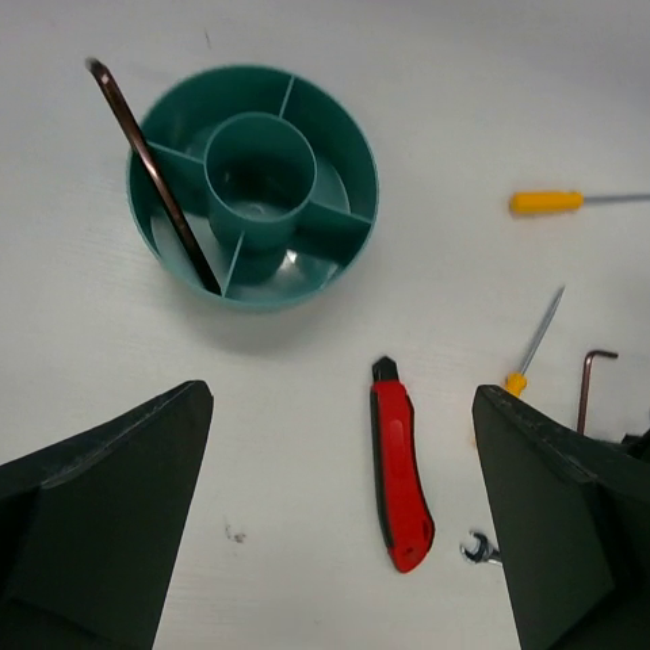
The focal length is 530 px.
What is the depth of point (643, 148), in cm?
49.8
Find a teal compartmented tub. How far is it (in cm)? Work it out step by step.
Location: (266, 163)
Edges: (187, 282), (316, 88)
Size in the image = sqrt((316 - 187)^2 + (282 - 88)^2) = 233 px
Real size ≈ 15.0 cm
Depth = focal length * real size / size in the image = 530 * 15.0 / 233 = 34.1 cm
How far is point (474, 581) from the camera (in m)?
0.42
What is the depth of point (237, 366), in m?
0.39
